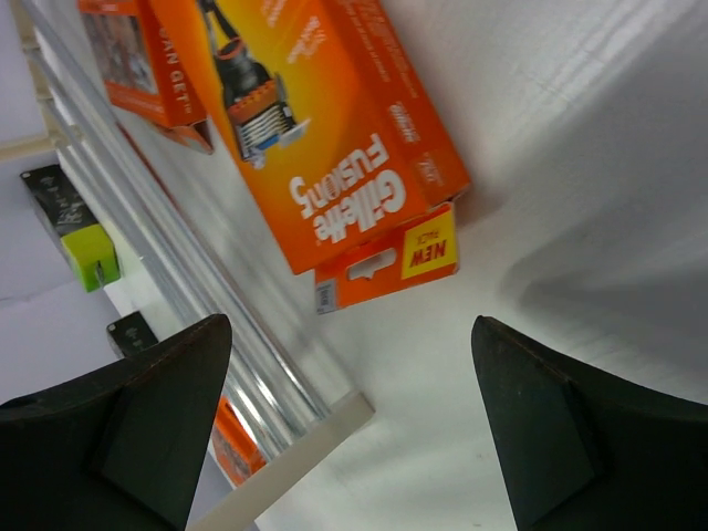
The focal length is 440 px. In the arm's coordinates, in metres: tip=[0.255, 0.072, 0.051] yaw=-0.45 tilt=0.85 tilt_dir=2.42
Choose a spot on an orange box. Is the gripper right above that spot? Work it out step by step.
Orange box: at (141, 69)
Going straight down, the gripper lands at: (392, 287)
Offset right in the picture ≈ -0.189 m
Offset up in the picture ≈ 0.043 m
Picture right, in the arm's axes = (cos(yaw), sin(yaw)) = (cos(-0.45), sin(-0.45)) = (0.900, -0.435)
Picture up, in the arm's axes = (-sin(yaw), cos(yaw)) = (0.435, 0.900)
Move = offset right · picture right + offset up · picture up = -0.189 · (0.900, -0.435) + 0.043 · (0.435, 0.900) = (-0.151, 0.121) m
Target = tip + move = (0.255, 0.072) + (-0.151, 0.121) = (0.104, 0.193) m
Length of the move = √((-0.151)² + 0.121²) = 0.193 m
Lined up (within 0.02 m)? 0.193 ≥ 0.02, so no
